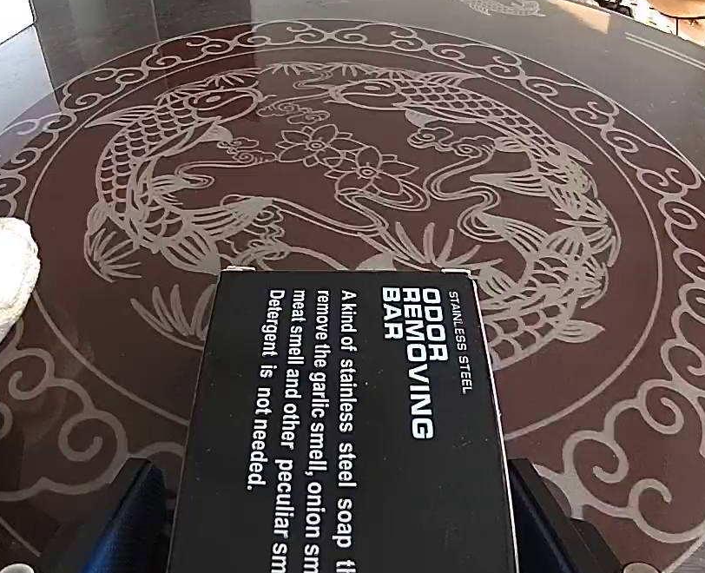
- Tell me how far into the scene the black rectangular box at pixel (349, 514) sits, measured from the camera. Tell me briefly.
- Roughly 8.1 cm from the viewpoint.
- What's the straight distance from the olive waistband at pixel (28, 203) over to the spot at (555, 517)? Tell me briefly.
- The camera can't see the olive waistband from here.
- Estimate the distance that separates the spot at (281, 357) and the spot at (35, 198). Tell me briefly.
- approx 15.4 cm
